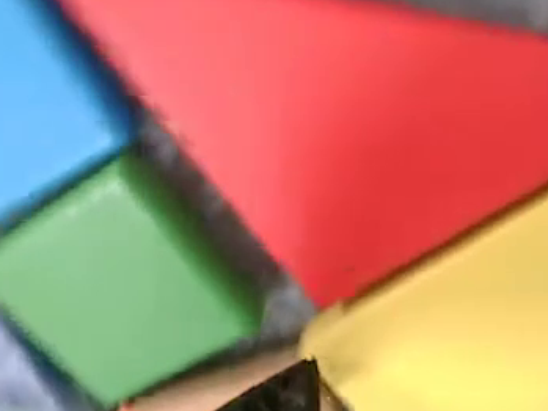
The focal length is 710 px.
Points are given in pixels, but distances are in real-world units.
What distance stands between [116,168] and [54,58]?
1.8cm

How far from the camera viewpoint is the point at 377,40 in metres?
0.101

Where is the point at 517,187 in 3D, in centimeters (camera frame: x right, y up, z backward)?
(3.7, 0.3, -10.6)

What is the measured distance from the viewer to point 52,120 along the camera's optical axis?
113mm

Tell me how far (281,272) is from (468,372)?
0.039m

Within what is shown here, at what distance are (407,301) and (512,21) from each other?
4.8 centimetres

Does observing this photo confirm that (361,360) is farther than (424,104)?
Yes

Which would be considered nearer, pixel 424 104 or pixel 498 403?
pixel 424 104

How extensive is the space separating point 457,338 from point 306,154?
1.72 inches

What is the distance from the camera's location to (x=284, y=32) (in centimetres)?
10.2

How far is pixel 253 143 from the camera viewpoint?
0.109 meters

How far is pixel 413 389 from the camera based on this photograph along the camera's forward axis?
0.128 metres

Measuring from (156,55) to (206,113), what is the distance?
10mm

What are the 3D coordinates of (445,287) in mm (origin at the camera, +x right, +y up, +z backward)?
(29, -14, -118)

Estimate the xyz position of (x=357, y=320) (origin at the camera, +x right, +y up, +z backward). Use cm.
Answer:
(1.5, -2.0, -12.3)

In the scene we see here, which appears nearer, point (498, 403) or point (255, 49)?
point (255, 49)

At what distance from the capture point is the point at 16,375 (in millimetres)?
133

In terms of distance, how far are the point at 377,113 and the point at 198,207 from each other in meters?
0.038

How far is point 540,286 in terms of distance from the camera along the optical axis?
0.380ft

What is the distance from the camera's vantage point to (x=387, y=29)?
100 mm

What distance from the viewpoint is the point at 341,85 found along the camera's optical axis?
0.104 metres
